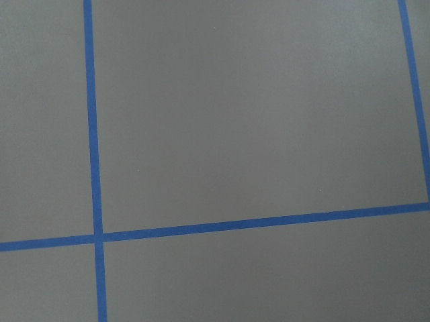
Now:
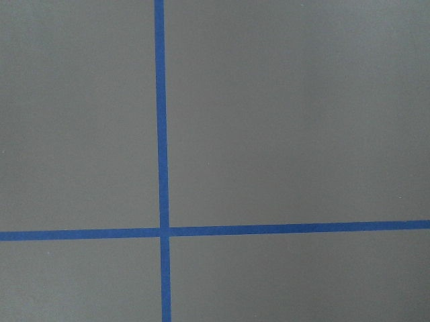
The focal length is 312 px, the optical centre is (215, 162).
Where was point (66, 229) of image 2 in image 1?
[4, 241]
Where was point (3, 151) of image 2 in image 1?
out of view
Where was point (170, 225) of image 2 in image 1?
[103, 231]
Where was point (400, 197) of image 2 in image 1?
[320, 190]
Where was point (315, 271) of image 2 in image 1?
[246, 267]
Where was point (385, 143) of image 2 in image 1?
[300, 141]
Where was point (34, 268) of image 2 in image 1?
out of view
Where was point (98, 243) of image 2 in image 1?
[34, 253]
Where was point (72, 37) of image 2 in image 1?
[10, 66]
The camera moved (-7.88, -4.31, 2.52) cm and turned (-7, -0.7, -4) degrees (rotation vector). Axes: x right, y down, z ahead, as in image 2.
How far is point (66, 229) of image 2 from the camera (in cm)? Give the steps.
Match in image 1: (4, 241)
Lens distortion: small
Without the rotation = (4, 241) rotated by (7, 0.7, 4) degrees = (10, 187)
Parallax in x = 10 - 66 = -56 px
Pixels from centre = 10 - 215 = -205 px
Depth = (focal length × move right - pixels from centre × move ahead) / parallax = (312 × (-7.88) - (-205) × 2.52) / (-56) = (-2458.56 - (-516.6)) / (-56) = -1941.96 / (-56) = 34.7 cm
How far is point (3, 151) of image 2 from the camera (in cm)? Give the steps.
Match in image 1: out of view, so can't triangulate
Depth by eye ≈ 33.3 cm
